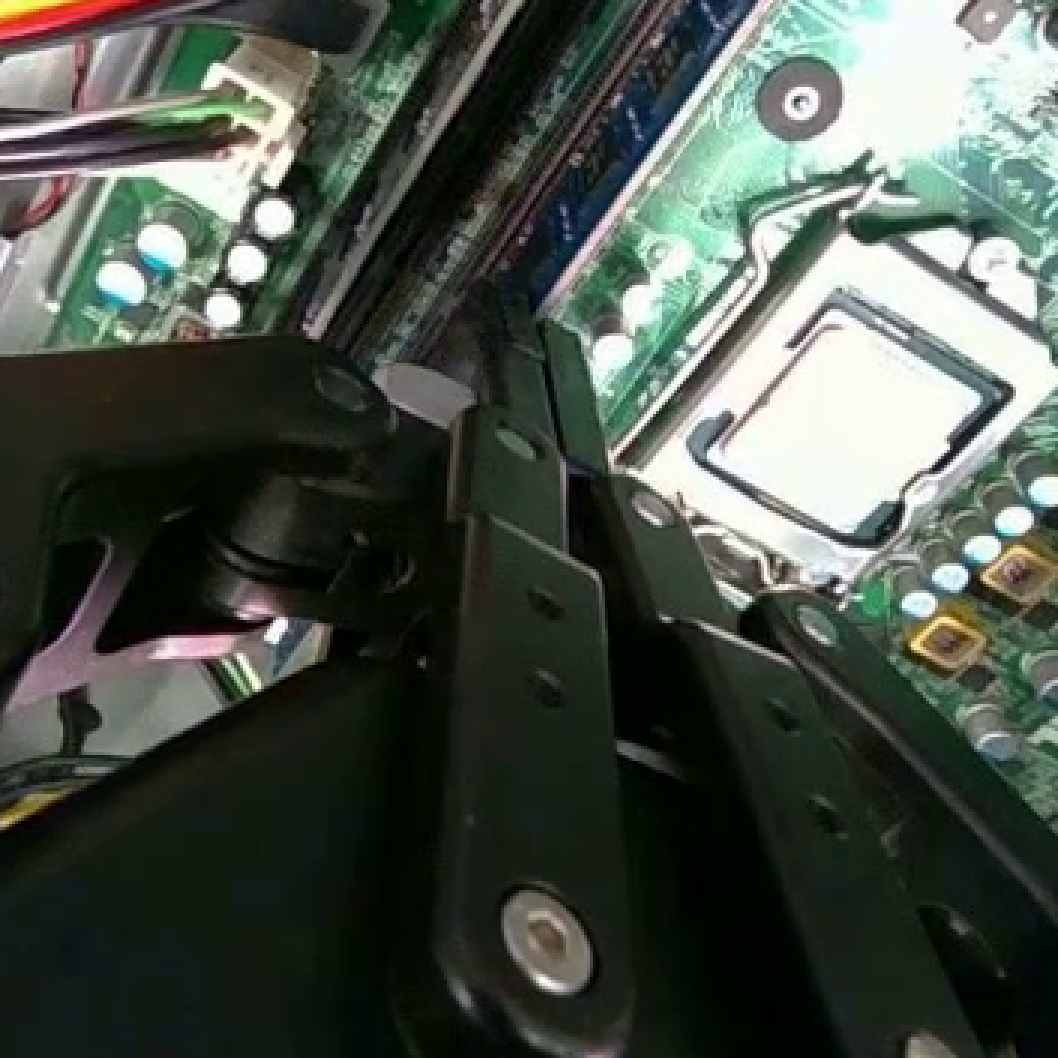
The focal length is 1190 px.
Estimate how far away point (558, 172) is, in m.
0.18
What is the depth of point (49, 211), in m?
0.20
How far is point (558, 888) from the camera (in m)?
0.07
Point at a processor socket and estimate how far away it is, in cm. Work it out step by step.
Location: (864, 382)
Endpoints: (748, 540), (949, 271)
Span in the image = √((949 − 748)² + (540 − 271)²) = 336 px
Physical span ≈ 5.6 cm
Distance = focal length × physical span / span in the image = 1190 × 5.6 / 336 = 19.8 cm
